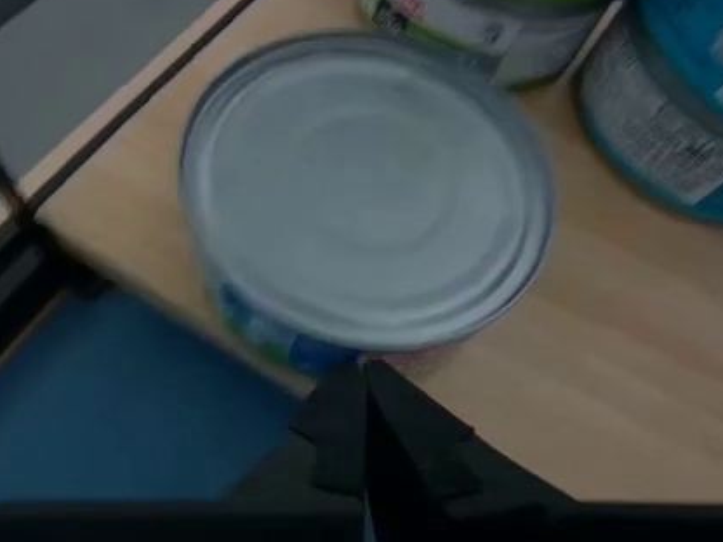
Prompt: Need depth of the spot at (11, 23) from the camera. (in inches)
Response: That's 49.5 inches.

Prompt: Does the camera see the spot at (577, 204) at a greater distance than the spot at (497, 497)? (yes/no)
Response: Yes

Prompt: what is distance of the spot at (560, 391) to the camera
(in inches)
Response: It's 6.0 inches away.

